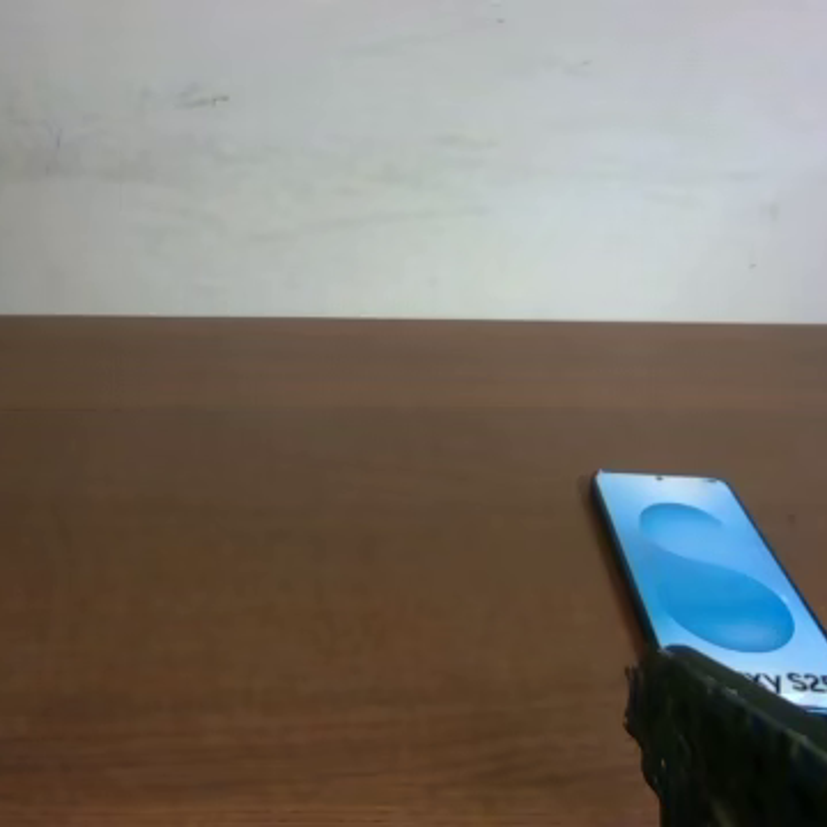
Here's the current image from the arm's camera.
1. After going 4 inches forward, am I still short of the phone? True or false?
True
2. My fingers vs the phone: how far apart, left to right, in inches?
Right by 7.5 inches
